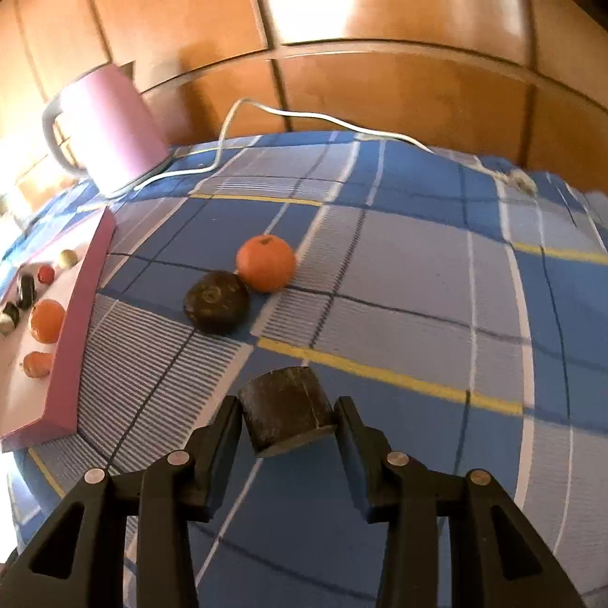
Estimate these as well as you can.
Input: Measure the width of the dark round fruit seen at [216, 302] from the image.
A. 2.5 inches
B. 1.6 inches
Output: B.
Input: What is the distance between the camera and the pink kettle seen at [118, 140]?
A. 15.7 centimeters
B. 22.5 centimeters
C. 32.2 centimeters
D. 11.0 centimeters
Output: C.
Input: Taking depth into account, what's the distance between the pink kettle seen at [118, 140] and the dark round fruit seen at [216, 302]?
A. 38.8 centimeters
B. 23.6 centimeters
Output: A.
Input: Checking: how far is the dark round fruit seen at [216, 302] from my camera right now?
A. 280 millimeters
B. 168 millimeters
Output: B.
